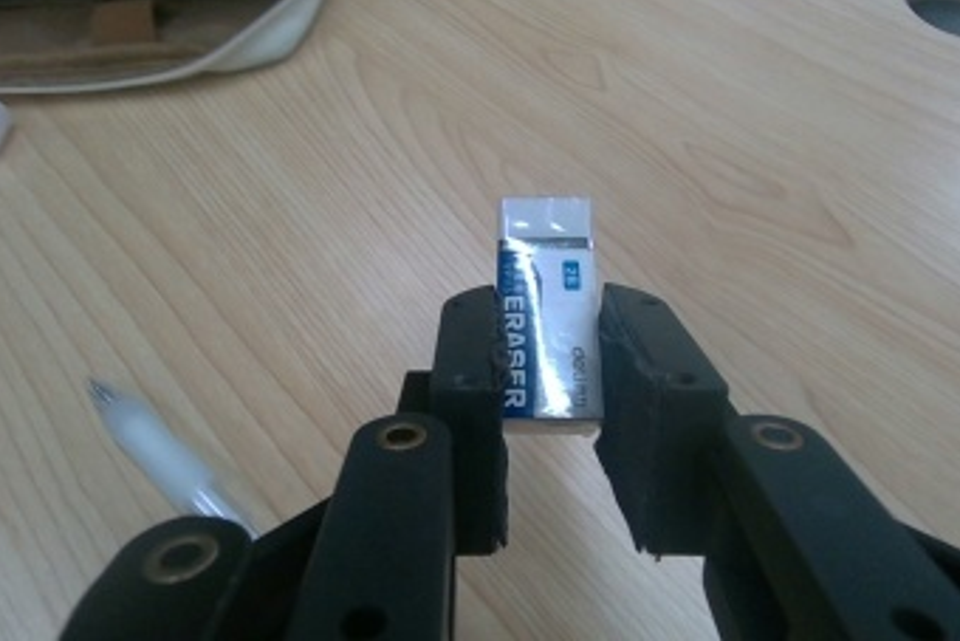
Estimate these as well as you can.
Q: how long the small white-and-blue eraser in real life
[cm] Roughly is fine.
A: 4 cm
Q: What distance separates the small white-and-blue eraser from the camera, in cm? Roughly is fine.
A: 9 cm
